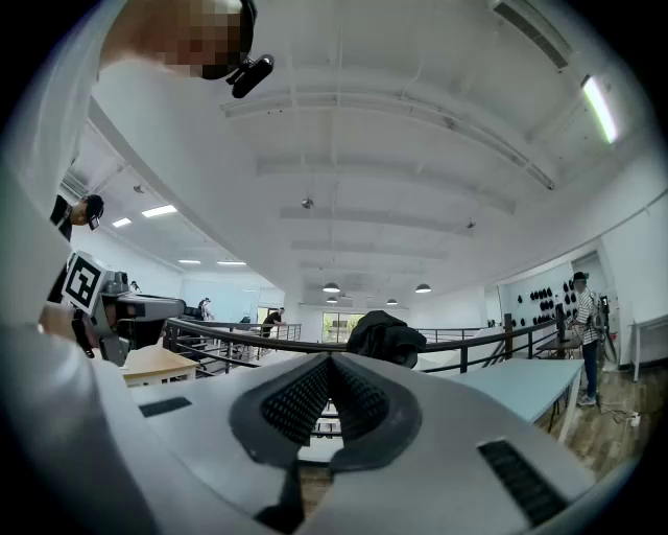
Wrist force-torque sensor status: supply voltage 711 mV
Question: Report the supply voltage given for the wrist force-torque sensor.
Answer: The supply voltage is 711 mV.

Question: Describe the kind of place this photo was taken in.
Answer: It is a large indoor room with white walls, a white ceiling and a wood-look floor.

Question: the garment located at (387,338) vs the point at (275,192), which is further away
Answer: The point at (275,192)

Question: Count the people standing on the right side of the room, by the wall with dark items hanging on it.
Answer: There is one person standing there.

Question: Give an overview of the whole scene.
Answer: A wide fisheye view looks past a dark gripper into a bright, white-walled room with dark railings and tables. A person wearing headgear leans in close at the upper left, and other people are further back. A dark, bundled item sits near the railing in the middle, and many dark items hang on a wall at the right.

